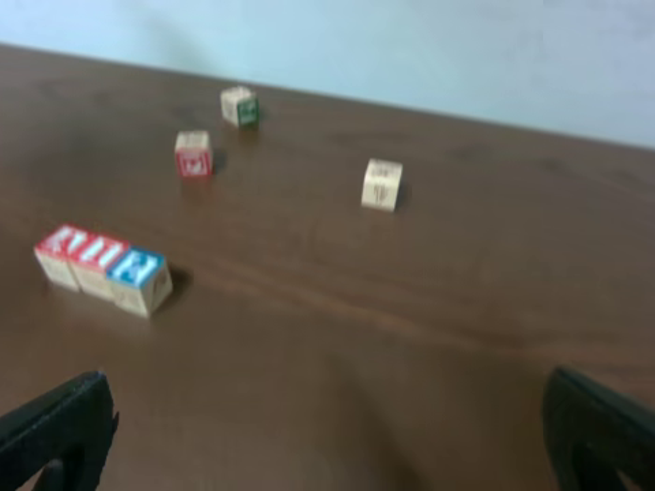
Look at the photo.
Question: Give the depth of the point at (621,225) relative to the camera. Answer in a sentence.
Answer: The estimated depth of the point at (621,225) from the camera is 40.3 cm.

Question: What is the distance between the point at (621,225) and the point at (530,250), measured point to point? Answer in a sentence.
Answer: Going straight from the point at (621,225) to the point at (530,250) covers 10.6 cm.

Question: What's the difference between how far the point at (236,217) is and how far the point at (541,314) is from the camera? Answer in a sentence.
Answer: The camera's distance to the point at (236,217) is greater than its distance to the point at (541,314) by 6.3 cm.

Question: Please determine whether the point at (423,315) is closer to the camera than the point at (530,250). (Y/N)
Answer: Y

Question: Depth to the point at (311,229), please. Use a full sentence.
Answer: The camera's distance to the point at (311,229) comes out to 37.6 cm.

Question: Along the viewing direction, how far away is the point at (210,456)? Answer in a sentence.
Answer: The point at (210,456) appears at a camera distance of 23.5 cm.

